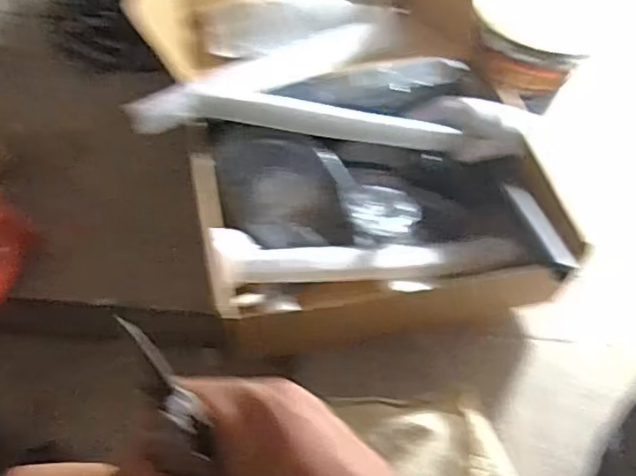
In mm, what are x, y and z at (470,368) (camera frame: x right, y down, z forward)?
(160, 137, 614)

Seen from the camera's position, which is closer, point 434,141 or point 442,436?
point 442,436

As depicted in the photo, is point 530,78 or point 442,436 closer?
point 442,436

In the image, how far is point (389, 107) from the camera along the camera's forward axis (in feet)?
2.267

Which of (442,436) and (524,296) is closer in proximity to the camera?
(442,436)

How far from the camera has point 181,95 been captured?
0.633m

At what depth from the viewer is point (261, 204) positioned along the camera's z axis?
0.649 meters

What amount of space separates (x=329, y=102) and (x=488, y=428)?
389 millimetres

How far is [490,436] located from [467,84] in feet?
1.327

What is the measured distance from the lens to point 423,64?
70.5 cm

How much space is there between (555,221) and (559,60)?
0.231 m

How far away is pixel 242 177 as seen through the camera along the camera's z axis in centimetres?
64.1

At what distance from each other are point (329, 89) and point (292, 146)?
0.086 meters

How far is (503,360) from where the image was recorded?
0.623m

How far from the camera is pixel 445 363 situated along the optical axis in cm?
62.0

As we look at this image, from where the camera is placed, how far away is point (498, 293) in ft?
2.056

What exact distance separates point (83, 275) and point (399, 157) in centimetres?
38.5

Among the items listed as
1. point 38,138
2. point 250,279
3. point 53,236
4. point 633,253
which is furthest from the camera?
point 633,253

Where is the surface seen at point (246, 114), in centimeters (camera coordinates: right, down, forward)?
(-7.8, -13.6, 64.3)

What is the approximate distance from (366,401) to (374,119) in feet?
1.040

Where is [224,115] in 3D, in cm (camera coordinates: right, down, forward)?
(-10.2, -13.4, 63.8)

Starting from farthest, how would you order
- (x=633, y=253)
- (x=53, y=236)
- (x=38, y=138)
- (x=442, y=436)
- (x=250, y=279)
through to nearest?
(x=633, y=253), (x=38, y=138), (x=53, y=236), (x=250, y=279), (x=442, y=436)

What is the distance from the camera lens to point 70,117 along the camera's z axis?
2.534 feet
